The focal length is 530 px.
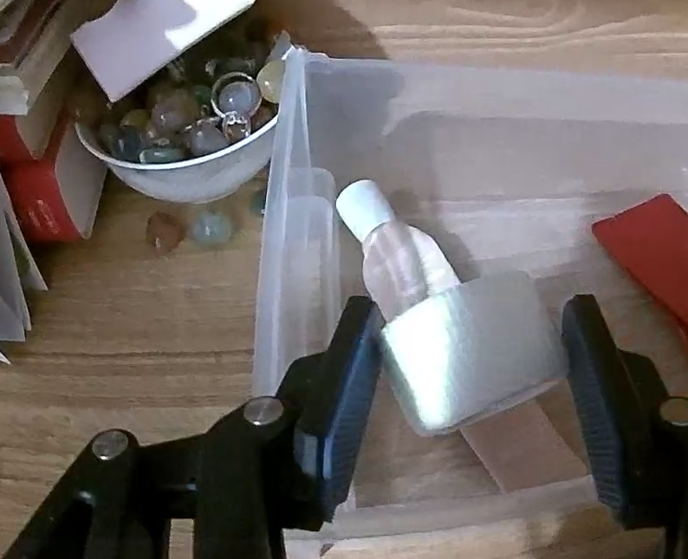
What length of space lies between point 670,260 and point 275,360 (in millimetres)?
187

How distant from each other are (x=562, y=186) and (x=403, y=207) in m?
0.08

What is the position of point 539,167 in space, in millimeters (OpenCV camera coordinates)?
(90, -51, 229)

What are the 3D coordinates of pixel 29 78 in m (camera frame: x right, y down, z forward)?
(-0.120, -0.063, 0.161)

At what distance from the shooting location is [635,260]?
21.4cm

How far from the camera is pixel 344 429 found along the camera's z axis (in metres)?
0.09

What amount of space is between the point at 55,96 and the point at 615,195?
0.27 metres

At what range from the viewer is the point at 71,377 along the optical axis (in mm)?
199

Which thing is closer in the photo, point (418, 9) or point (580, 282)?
point (580, 282)

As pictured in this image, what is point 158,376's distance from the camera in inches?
7.92

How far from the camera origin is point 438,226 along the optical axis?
23.8 centimetres

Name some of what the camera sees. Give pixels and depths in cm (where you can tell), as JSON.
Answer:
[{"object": "white cap", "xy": [365, 209], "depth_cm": 21.7}, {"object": "white box", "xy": [165, 16], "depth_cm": 17.5}, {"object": "white cylindrical roll", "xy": [468, 354], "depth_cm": 9.8}, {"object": "clear plastic bin", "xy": [303, 120]}]

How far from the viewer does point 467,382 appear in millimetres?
97

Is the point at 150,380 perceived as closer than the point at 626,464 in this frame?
No

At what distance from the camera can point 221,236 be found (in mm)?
235

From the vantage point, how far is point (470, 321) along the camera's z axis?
100mm

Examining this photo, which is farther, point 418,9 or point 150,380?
point 418,9

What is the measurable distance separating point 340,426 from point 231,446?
17 mm
